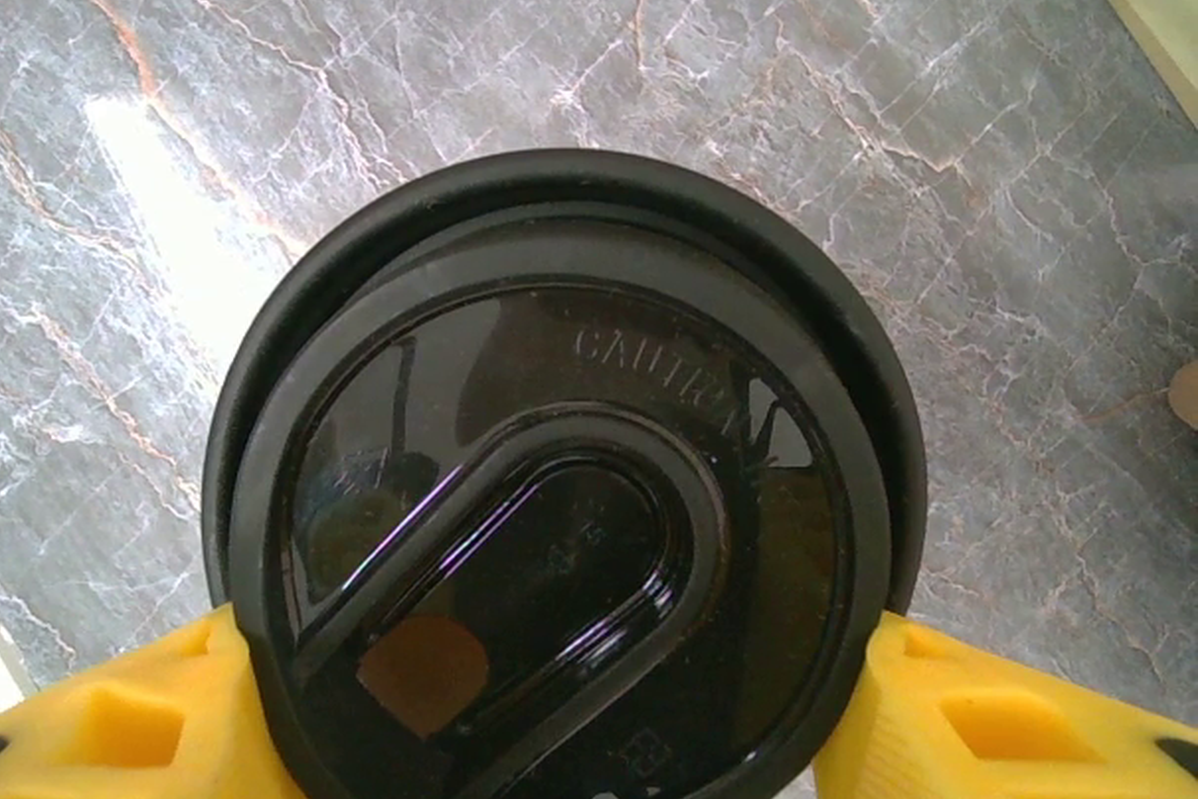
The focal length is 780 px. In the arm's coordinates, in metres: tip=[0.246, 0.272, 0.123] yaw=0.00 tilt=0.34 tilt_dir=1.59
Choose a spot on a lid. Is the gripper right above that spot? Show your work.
Lid: at (558, 566)
Spot straight below the gripper: (576, 652)
Gap right in the picture ≈ -0.002 m
Gap up in the picture ≈ 0.016 m
Picture right, in the arm's axes = (cos(yaw), sin(yaw)) = (cos(0.00), sin(0.00)) = (1.000, 0.000)
Picture up, in the arm's axes = (-sin(yaw), cos(yaw)) = (0.000, 1.000)
Move = gap right × picture right + gap up × picture up = -0.002 × (1.000, 0.000) + 0.016 × (0.000, 1.000) = (-0.002, 0.016) m
New position = tip + move = (0.246, 0.272) + (-0.002, 0.016) = (0.244, 0.288) m
Distance to move = √((-0.002)² + 0.016²) = 0.016 m
Lined up (within 0.02 m)? 0.016 < 0.02, so yes
